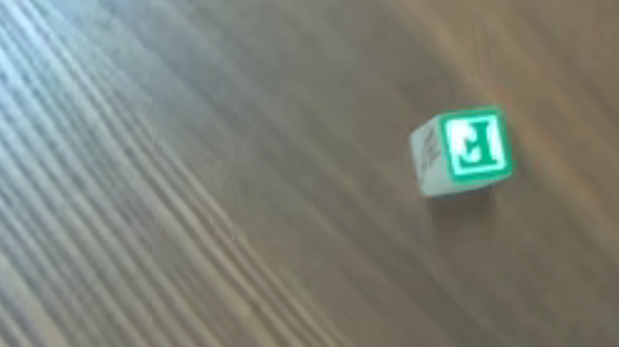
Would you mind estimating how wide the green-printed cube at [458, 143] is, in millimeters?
about 39 millimeters
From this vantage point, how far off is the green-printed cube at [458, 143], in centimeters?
about 33.2 centimeters
